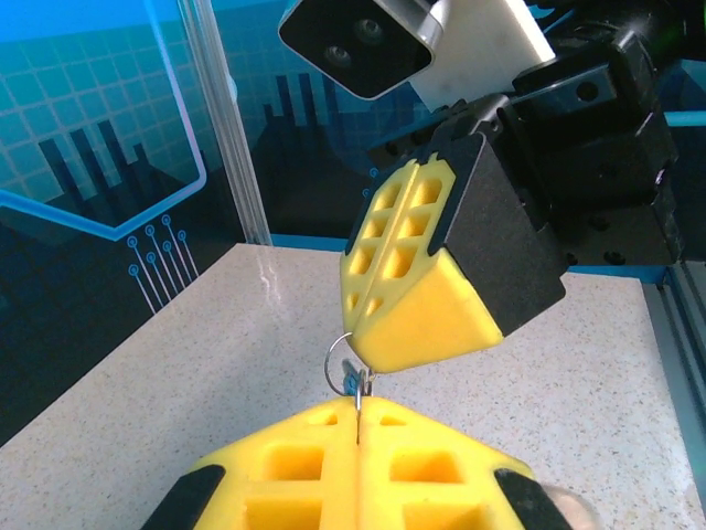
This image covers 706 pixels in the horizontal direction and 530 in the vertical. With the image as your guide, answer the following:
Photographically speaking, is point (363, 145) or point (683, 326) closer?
point (683, 326)

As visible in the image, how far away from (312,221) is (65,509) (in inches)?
22.91

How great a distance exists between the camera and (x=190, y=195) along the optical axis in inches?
29.25

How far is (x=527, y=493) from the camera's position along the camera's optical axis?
58 mm

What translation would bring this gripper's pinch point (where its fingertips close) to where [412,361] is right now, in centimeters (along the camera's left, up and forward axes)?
(-1.6, 0.7, 2.9)

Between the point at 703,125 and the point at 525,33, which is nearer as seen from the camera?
the point at 525,33

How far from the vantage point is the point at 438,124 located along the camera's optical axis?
0.15 metres

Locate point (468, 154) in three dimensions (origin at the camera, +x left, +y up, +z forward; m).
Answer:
(-0.032, 0.031, 0.120)

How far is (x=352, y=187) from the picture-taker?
0.78 m

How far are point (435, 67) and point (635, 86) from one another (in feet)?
0.22

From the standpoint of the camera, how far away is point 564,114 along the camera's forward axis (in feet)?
0.41

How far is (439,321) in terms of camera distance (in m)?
0.12

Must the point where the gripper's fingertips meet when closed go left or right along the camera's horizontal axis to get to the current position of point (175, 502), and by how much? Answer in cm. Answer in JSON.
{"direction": "left", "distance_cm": 2.4}

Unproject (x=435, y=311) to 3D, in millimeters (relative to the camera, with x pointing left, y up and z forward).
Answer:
(-22, -13, 115)

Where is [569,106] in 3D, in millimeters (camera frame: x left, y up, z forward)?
(-63, 46, 123)

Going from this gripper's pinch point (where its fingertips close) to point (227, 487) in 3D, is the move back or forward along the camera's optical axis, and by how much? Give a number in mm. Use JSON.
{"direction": "back", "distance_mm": 34}

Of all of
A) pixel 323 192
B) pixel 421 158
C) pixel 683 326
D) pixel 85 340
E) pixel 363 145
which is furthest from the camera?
pixel 323 192

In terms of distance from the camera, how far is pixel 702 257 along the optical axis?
24.09 inches

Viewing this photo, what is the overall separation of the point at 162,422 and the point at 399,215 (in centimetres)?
48.1

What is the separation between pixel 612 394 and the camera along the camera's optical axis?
0.45 meters

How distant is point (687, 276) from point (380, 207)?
64.3 cm

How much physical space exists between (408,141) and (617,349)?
0.47 metres

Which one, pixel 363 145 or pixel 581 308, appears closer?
pixel 581 308

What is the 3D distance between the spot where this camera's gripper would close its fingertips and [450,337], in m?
0.04

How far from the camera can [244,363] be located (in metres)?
0.57

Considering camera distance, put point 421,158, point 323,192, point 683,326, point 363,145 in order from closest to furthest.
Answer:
point 421,158
point 683,326
point 363,145
point 323,192

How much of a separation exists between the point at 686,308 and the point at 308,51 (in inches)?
24.22
